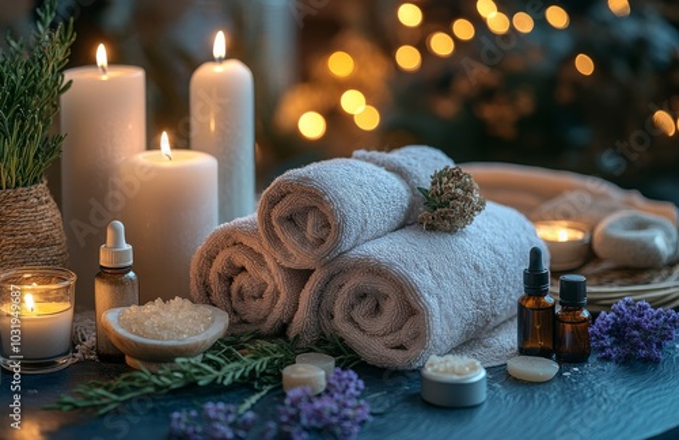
Tell me the distance between the white pillar candle at (97, 156) and the wooden bowl at (158, 346). Use a full sentence.
Answer:
Measured in 3D, the distance from the white pillar candle at (97, 156) to the wooden bowl at (158, 346) is 0.22 m.
Please tell me the depth of the white pillar candle at (97, 156) as seen from the camera. Use a full sentence.
Answer:
The camera is separated from the white pillar candle at (97, 156) by 1.36 m.
Checking: how far is the rolled beige towel at (424, 292) from my camera right now? Use a full sentence.
Answer:
From where the picture was taken, the rolled beige towel at (424, 292) is about 1.23 m away.
Does the clear glass dropper bottle at (113, 285) fall at a range of less than 0.9 m from the camera? Reply YES or NO.
Answer:
NO
how far the clear glass dropper bottle at (113, 285) from the green herb sprig at (205, 371)
Use a full sentence.
Answer:
Going straight from the clear glass dropper bottle at (113, 285) to the green herb sprig at (205, 371) covers 0.11 m.
How far is the wooden bowl at (158, 346) from me, looking through this camera? Use a full sentence.
Answer:
From the viewpoint of this photo, the wooden bowl at (158, 346) is 1.21 m away.
Say the depth of the green herb sprig at (205, 371). Use a full sentence.
Answer:
Seen from the camera, the green herb sprig at (205, 371) lies at a depth of 1.20 m.
